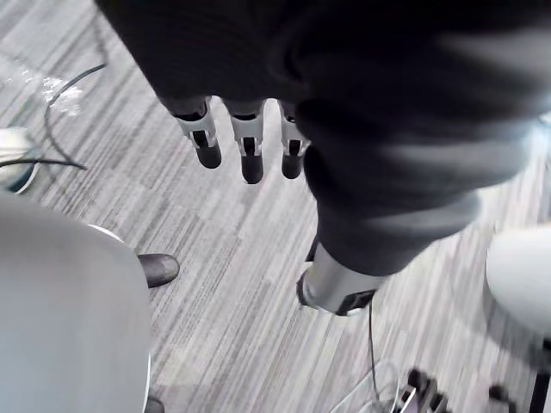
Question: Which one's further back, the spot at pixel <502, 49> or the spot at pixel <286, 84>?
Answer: spot at pixel <286, 84>

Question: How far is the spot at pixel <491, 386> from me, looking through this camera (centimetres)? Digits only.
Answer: 105.5

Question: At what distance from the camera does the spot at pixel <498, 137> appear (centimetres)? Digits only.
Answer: 5.4

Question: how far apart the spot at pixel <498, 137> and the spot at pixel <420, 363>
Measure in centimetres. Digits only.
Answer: 108.8

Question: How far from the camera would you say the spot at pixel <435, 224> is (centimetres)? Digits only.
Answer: 7.2

